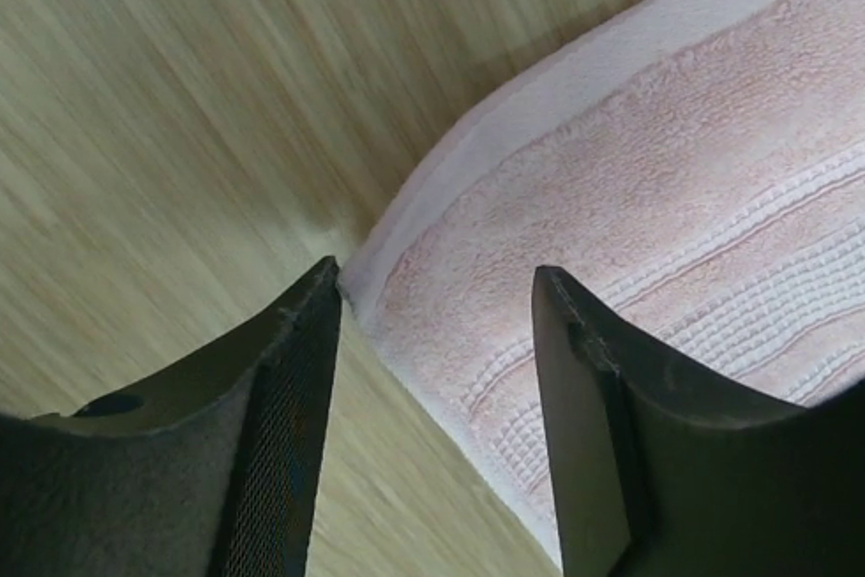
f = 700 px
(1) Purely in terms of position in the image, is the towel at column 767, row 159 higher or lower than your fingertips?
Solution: higher
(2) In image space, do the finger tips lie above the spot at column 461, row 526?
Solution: yes
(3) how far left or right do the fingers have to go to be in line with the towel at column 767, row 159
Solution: 8.1 centimetres to the right
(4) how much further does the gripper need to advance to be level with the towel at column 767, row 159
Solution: 3.6 centimetres
